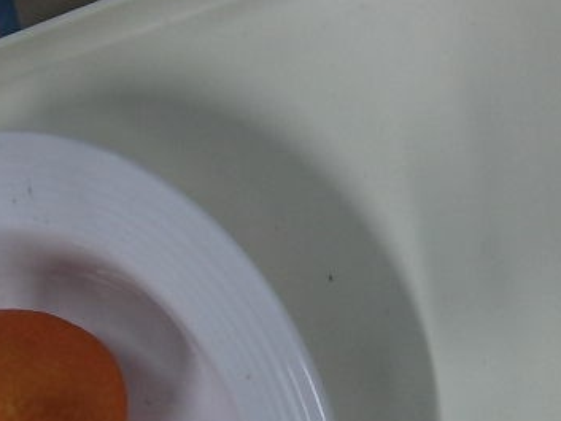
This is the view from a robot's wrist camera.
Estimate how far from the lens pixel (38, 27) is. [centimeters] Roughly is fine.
25 cm, roughly.
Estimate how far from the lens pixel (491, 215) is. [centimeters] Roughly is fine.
19 cm, roughly.
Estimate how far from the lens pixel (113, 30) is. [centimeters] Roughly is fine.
24 cm, roughly.
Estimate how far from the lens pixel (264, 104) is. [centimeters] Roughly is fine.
22 cm, roughly.
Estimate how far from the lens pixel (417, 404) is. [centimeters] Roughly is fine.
21 cm, roughly.
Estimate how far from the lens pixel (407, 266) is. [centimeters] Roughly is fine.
20 cm, roughly.
